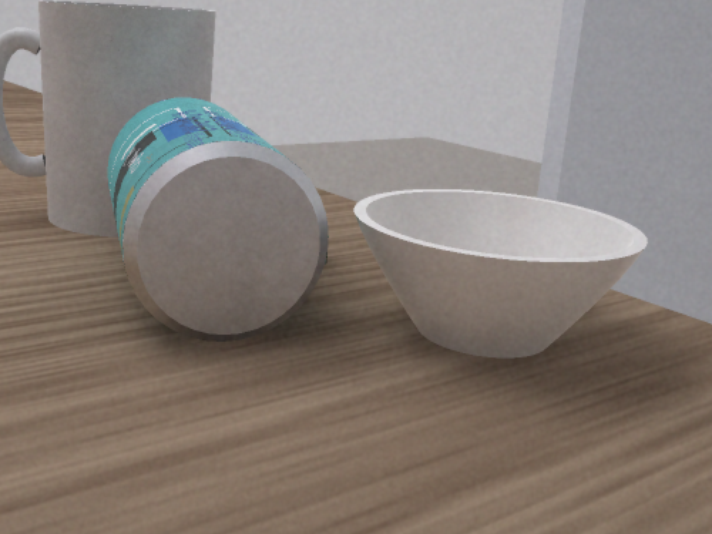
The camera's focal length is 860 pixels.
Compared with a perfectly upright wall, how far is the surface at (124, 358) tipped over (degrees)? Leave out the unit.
90
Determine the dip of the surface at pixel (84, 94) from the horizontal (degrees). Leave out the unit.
88
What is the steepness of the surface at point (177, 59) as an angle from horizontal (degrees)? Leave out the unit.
89
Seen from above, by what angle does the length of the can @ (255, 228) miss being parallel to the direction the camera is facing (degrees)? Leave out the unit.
20
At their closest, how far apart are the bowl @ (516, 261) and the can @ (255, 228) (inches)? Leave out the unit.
0.4
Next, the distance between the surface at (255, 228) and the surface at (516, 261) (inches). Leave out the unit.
3.1
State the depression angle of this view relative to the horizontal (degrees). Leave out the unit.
17
